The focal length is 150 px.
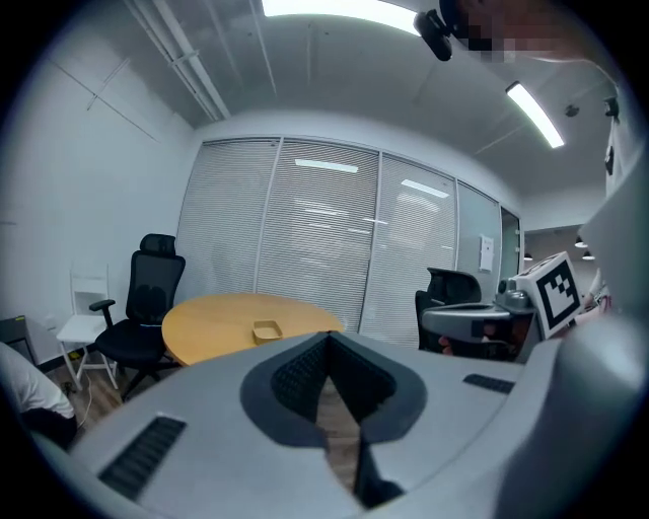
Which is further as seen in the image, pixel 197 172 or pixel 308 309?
pixel 197 172

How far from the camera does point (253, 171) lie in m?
1.276

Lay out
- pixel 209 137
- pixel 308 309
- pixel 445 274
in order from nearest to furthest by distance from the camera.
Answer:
1. pixel 445 274
2. pixel 308 309
3. pixel 209 137

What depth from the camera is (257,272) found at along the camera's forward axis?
129.0 centimetres

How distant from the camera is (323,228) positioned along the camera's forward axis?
132.7 centimetres

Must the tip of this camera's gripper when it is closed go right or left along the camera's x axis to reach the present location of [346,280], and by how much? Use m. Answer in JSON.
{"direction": "right", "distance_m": 0.178}

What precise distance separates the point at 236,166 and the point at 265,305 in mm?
1363

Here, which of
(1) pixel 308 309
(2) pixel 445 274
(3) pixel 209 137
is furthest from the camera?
(3) pixel 209 137

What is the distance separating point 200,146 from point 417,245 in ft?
8.534

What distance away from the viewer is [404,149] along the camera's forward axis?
53.61 inches

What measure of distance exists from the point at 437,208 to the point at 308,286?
1.574m

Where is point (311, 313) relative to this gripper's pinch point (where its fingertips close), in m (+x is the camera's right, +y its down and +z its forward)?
(-0.094, 0.289, 0.828)

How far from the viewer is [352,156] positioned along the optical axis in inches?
52.41

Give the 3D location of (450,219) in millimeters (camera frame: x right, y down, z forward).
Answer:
(1404, -455, 1405)

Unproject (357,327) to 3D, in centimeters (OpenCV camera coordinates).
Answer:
(30.3, 64.6, 136.3)

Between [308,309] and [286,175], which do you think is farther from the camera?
[286,175]

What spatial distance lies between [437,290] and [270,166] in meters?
1.631

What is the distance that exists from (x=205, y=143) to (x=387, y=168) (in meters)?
2.030

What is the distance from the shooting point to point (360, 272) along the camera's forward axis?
1354mm

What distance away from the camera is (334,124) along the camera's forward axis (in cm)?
130.3

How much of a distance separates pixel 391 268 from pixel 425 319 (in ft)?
4.286

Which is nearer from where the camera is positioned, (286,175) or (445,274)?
(445,274)

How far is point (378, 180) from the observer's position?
1.341 meters

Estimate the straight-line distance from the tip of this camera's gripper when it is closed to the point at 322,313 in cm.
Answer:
90.1

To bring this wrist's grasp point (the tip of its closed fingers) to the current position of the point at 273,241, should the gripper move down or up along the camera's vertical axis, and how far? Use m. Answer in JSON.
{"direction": "up", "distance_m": 0.214}

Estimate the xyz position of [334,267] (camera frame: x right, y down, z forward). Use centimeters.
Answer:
(7.6, 6.3, 133.9)

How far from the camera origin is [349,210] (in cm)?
133.8
